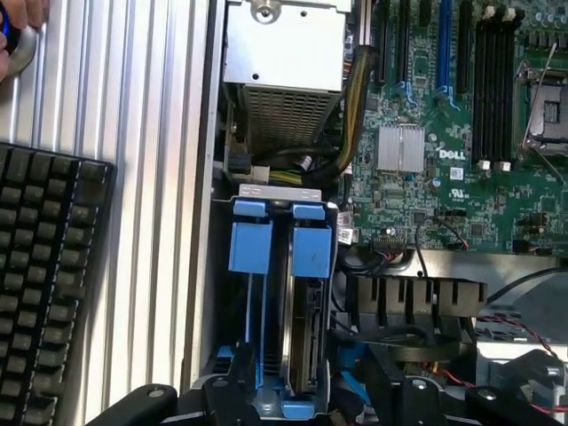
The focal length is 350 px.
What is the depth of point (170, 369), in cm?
33.8
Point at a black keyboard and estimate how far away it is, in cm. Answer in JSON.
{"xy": [54, 194], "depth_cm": 29.8}
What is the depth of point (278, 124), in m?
0.243
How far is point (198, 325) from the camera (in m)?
0.167
